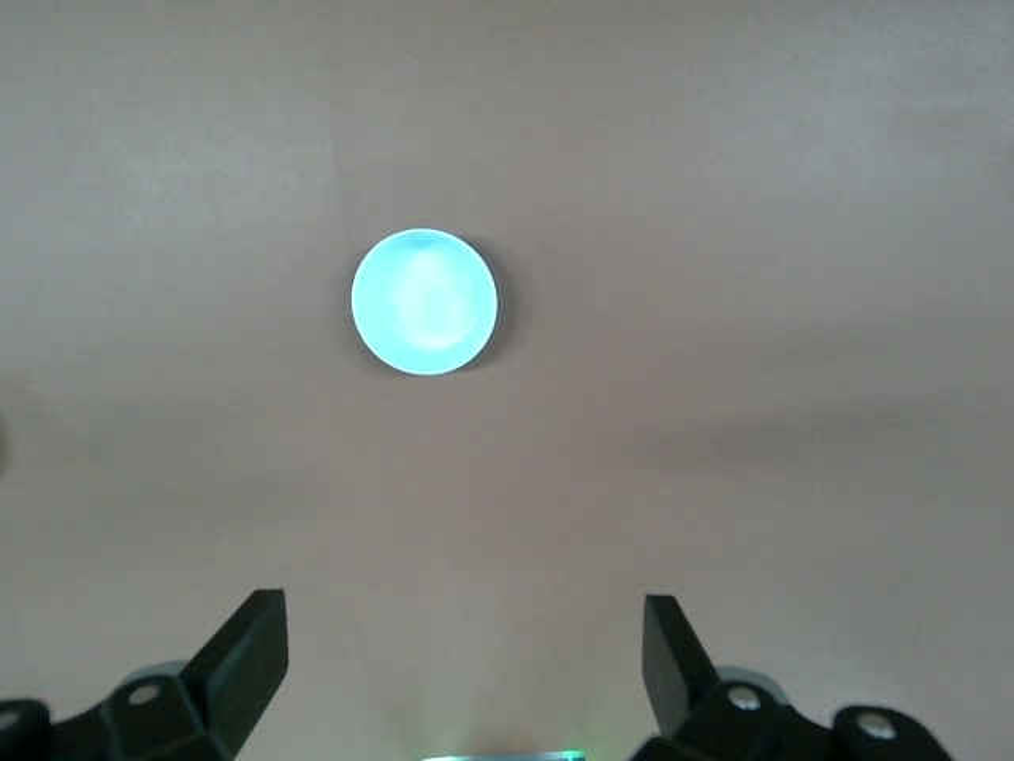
[request] Determine the physical width of the light blue bowl near (423,292). Roughly is fine. Tell me briefly.
[reply] Close to 12 cm.
[request] Estimate depth: the light blue bowl near (423,292). Roughly is fine. Tell me briefly.
[reply] Looks like 54 cm.
